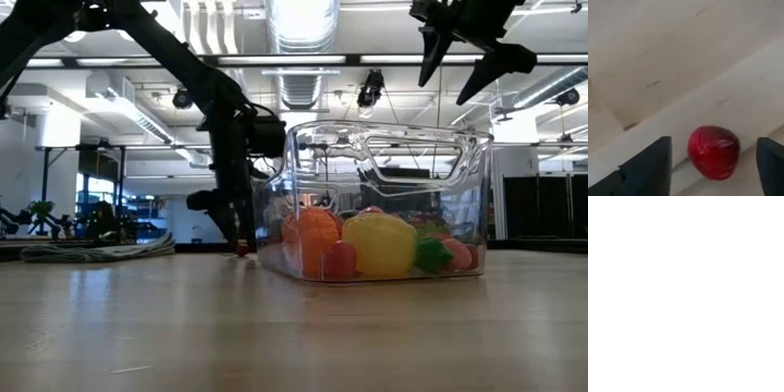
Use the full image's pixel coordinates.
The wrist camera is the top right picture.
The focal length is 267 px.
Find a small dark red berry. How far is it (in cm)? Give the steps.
Location: (713, 151)
Endpoints: (687, 143), (737, 160)
Size in pixels = sqrt((737 - 687)^2 + (160 - 143)^2) = 53 px
Real size ≈ 2.4 cm
Distance = focal length * real size / size in pixels = 267 * 2.4 / 53 = 12.1 cm
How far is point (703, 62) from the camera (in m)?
0.117
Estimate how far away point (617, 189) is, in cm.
6.4
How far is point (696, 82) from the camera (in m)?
0.118
